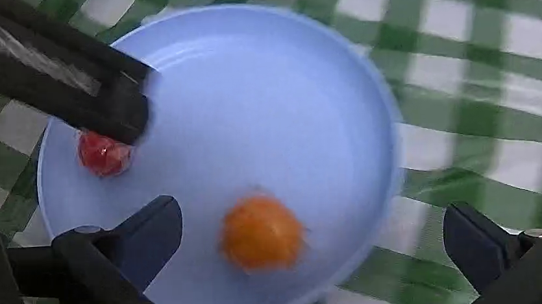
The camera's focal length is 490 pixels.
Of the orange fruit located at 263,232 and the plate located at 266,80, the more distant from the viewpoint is the plate.
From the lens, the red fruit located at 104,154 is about 0.245 m away.
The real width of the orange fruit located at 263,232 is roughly 0.040 m.
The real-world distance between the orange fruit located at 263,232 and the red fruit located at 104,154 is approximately 0.099 m.
